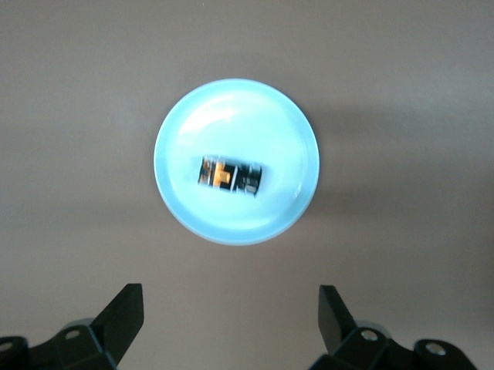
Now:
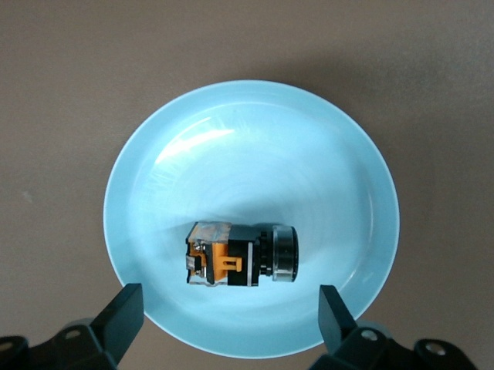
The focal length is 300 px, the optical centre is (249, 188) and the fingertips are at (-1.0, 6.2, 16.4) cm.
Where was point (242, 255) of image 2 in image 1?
[230, 172]
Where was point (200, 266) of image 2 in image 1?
[206, 174]
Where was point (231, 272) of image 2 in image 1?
[222, 182]
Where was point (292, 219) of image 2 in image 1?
[262, 161]
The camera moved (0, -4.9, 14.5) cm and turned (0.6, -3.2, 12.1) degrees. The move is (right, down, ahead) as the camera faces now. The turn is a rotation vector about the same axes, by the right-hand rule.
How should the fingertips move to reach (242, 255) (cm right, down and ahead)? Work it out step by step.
In image 1: (230, 172)
Lens distortion: small
With the camera's turn undone = (230, 172) rotated by (-0.6, 3.2, -12.1) degrees = (244, 178)
Shift in y = 178 - 255 = -77 px
Pixels from centre = 178 - 188 = -10 px
Depth = (focal length * move down - pixels from centre * move ahead) / shift = (300 * (-4.9) - (-10) * 14.5) / (-77) = (-1470 - (-145)) / (-77) = -1325 / (-77) = 17.2 cm
Right of the camera = (x - centre x) * depth / focal length = (242 - 249) * 17.2 / 300 = -0.4 cm
Down from the camera = (y - centre y) * depth / focal length = (255 - 188) * 17.2 / 300 = 3.8 cm
Offset = (right, down, depth) - fingertips = (-0.4, 3.8, 17.2) - (-1.0, 6.2, 16.4) = (0.6, -2.4, 0.8) cm
Between the fingers? no
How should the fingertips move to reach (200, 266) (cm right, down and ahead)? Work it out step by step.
In image 1: (206, 174)
Lens distortion: small
With the camera's turn undone = (206, 174) rotated by (-0.6, 3.2, -12.1) degrees = (221, 185)
Shift in y = 185 - 266 = -81 px
Pixels from centre = 185 - 188 = -3 px
Depth = (focal length * move down - pixels from centre * move ahead) / shift = (300 * (-4.9) - (-3) * 14.5) / (-81) = (-1470 - (-43.5)) / (-81) = -1426.5 / (-81) = 17.6 cm
Right of the camera = (x - centre x) * depth / focal length = (200 - 249) * 17.6 / 300 = -2.9 cm
Down from the camera = (y - centre y) * depth / focal length = (266 - 188) * 17.6 / 300 = 4.6 cm
Offset = (right, down, depth) - fingertips = (-2.9, 4.6, 17.6) - (-1.0, 6.2, 16.4) = (-1.9, -1.6, 1.2) cm
Between the fingers? maybe
